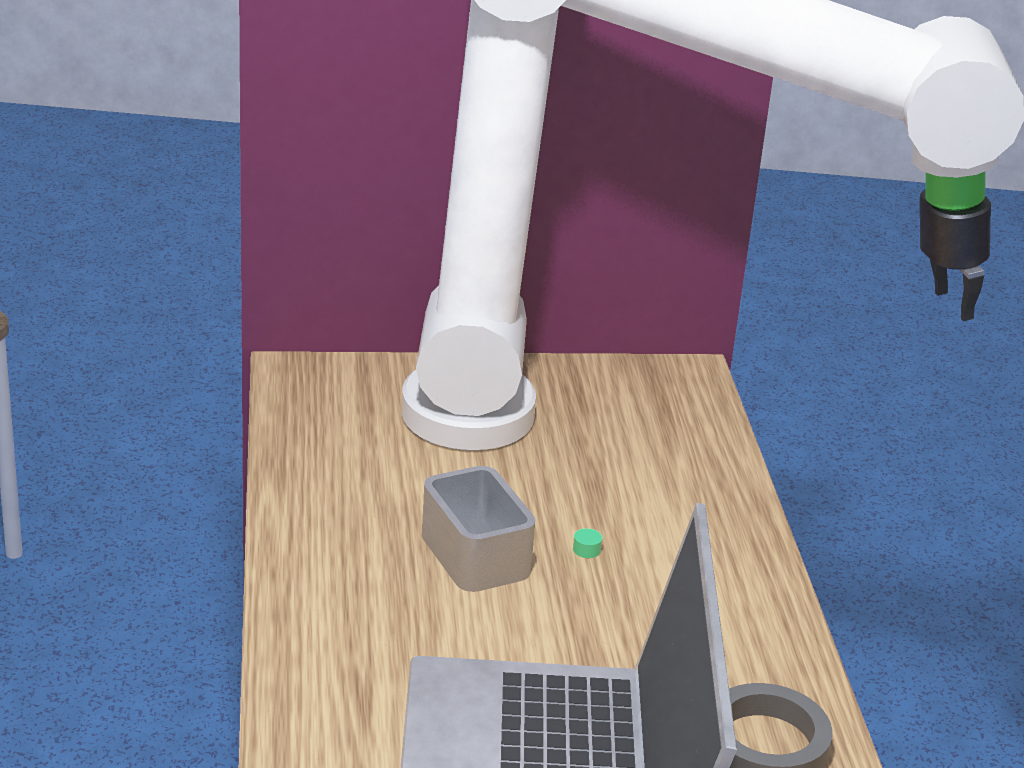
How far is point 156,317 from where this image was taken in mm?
4033

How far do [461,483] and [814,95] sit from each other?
3.159m

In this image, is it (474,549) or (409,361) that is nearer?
(474,549)

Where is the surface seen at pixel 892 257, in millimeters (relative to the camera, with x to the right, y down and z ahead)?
(899, -299, 4508)

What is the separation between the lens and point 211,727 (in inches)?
116.37

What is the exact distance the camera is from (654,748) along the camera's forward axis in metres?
1.540

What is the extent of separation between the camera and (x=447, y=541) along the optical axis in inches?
70.34

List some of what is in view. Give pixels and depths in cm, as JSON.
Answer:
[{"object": "cap", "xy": [587, 543], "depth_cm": 183.0}]

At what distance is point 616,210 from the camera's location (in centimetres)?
208.2

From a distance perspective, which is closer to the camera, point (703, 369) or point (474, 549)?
point (474, 549)

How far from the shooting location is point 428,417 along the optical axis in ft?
6.478

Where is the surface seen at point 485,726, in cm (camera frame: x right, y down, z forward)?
(-2.2, 28.8, 160.2)

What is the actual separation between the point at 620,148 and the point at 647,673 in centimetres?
65.1

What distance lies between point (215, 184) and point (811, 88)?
2.976 metres

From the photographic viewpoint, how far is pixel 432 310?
6.516 feet

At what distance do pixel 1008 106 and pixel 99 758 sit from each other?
5.774ft

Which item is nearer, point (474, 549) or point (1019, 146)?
point (474, 549)

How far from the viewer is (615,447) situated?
200.8 cm
